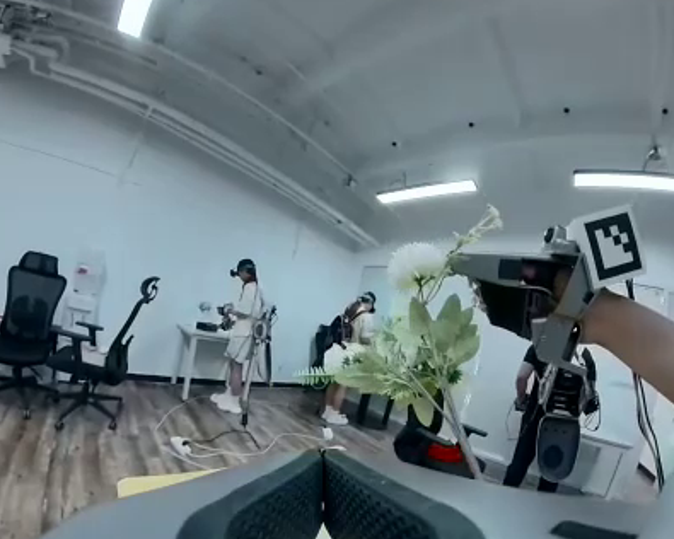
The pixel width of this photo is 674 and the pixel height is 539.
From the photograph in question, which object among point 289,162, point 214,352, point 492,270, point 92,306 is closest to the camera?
point 492,270

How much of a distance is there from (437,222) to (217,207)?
375.6 centimetres

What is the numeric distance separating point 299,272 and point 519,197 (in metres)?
4.03

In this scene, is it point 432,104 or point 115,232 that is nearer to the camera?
point 115,232

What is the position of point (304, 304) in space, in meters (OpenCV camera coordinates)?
(-0.597, 0.635, 4.689)

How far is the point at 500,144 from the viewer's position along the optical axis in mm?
3109

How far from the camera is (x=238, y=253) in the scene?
3781 mm

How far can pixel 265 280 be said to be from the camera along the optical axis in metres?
4.11

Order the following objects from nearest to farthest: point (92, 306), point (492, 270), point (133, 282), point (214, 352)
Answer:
point (492, 270) → point (92, 306) → point (133, 282) → point (214, 352)

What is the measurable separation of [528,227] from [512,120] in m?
1.66

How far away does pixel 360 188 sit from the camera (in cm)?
482.1

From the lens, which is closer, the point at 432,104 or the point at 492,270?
the point at 492,270

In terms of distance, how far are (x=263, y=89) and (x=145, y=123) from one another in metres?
1.66

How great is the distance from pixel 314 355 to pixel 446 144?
426.7cm

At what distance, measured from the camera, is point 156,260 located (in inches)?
113.98

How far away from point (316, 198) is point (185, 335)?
9.104 ft

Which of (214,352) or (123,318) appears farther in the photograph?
(214,352)

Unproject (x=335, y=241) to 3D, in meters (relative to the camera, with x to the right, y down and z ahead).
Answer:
(-0.033, -0.582, 5.358)

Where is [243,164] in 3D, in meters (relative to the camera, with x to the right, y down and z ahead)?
(-1.236, -1.451, 3.360)

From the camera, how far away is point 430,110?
335.3cm

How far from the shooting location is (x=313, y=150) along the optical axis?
169.25 inches

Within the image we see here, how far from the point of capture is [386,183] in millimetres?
4849

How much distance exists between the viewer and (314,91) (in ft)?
11.23
